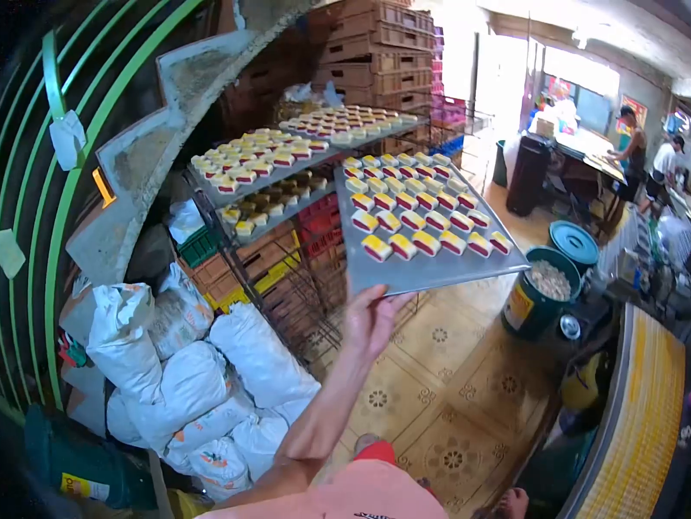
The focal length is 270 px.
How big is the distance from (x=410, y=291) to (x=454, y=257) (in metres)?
0.100

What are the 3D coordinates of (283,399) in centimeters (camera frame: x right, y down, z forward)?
(-30.2, 65.1, 110.3)

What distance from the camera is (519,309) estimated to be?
4.223 ft

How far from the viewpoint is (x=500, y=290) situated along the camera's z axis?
1.708 m

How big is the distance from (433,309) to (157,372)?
1.648 metres

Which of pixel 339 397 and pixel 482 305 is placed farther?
pixel 482 305

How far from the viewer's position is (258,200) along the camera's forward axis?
0.682 meters

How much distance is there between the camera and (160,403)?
77.5cm

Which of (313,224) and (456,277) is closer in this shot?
(456,277)

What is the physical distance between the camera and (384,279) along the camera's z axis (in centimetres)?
41.7

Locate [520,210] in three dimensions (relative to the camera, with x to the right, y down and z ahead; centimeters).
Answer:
(170.7, -48.6, 217.2)

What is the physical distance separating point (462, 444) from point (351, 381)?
1.215 meters

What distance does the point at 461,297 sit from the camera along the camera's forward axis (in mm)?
1744

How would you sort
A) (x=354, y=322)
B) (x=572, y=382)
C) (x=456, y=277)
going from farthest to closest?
(x=572, y=382), (x=456, y=277), (x=354, y=322)

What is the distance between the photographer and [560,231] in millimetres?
1331

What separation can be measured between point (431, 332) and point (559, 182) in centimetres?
218.7

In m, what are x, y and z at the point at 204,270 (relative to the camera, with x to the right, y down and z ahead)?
(-0.579, 0.045, 0.976)

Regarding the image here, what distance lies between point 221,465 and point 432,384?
4.090 ft

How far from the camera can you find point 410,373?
1.450 metres

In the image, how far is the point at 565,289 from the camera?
3.885ft

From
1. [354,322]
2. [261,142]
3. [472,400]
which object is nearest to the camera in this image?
[354,322]

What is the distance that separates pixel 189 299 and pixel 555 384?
194.1 cm
